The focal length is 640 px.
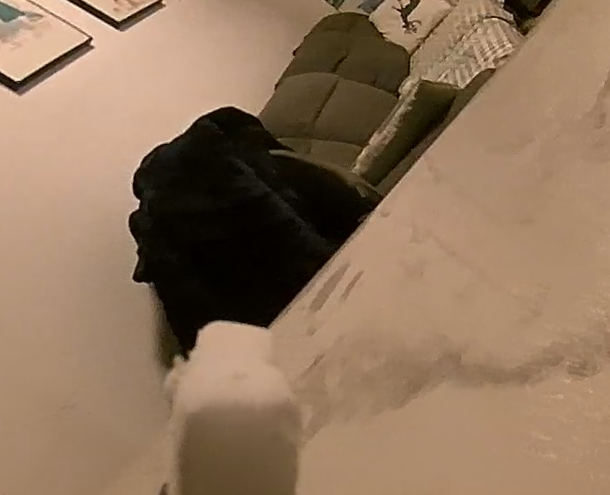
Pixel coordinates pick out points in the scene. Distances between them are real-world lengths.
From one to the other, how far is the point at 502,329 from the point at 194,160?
98.4 cm

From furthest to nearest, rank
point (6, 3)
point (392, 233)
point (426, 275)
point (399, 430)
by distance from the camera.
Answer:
point (6, 3) → point (392, 233) → point (426, 275) → point (399, 430)

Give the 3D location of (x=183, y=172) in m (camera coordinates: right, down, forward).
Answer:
(-0.226, -0.145, 1.200)

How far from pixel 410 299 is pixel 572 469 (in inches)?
8.26

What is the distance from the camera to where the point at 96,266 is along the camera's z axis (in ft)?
4.624

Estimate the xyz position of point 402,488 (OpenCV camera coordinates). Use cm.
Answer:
(4.6, 10.7, 27.2)

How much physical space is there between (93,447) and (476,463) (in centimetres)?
102.6

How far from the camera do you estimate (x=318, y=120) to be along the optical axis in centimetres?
215.8

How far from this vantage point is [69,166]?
157.8 cm

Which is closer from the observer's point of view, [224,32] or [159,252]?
[159,252]

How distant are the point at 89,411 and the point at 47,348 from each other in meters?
0.158

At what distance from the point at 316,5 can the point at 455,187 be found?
3.648m

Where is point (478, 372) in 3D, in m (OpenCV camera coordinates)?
(0.079, 0.054, 0.279)

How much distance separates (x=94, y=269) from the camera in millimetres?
1399

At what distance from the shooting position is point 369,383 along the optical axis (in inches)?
14.66

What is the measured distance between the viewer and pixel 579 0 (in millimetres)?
430

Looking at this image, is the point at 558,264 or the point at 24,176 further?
the point at 24,176

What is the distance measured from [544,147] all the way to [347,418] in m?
0.196

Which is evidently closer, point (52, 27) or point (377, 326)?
point (377, 326)

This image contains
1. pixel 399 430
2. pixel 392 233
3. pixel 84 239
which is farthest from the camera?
pixel 84 239

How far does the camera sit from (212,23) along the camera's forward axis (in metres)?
2.712

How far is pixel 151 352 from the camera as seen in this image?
133.9cm

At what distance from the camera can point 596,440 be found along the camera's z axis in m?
0.190
